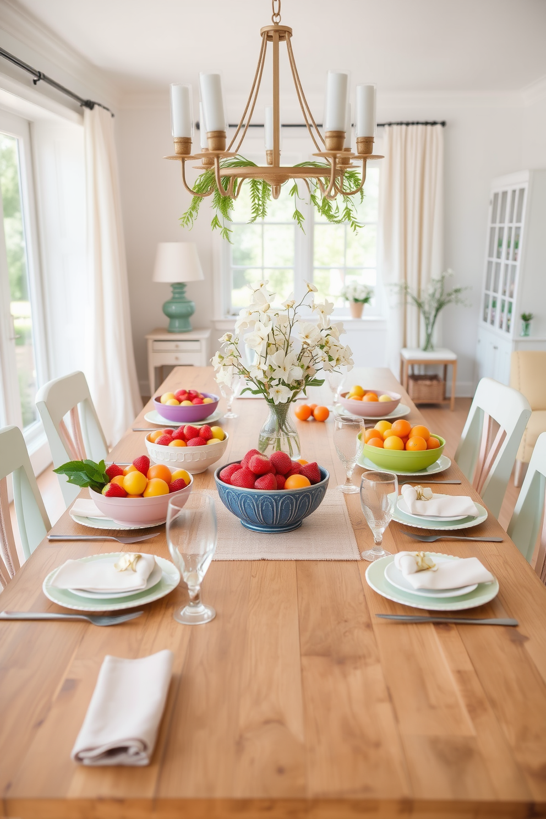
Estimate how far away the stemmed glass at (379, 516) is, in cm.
135.3
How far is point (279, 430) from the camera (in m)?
1.841
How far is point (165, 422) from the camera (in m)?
2.414
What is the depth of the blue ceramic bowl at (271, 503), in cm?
148.7
